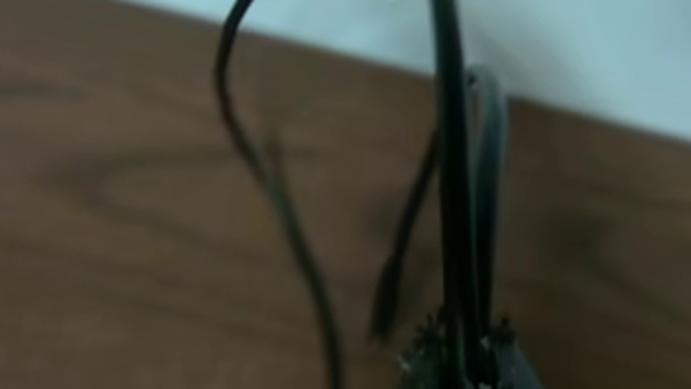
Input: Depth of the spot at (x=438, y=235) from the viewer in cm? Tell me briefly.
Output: The distance from the camera to the spot at (x=438, y=235) is 30.0 cm.
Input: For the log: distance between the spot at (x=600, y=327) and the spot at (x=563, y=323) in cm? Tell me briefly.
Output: distance from the spot at (x=600, y=327) to the spot at (x=563, y=323) is roughly 1.8 cm
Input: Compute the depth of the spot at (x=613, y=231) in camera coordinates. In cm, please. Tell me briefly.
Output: The camera is separated from the spot at (x=613, y=231) by 30.9 cm.
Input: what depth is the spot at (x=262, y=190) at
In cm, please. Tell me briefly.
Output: Seen from the camera, the spot at (x=262, y=190) lies at a depth of 30.3 cm.
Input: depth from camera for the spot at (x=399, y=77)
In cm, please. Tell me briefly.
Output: The camera sees the spot at (x=399, y=77) at a depth of 34.5 cm.
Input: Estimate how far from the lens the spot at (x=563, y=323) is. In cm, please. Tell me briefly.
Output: Measured from the camera, the spot at (x=563, y=323) is 28.3 cm away.
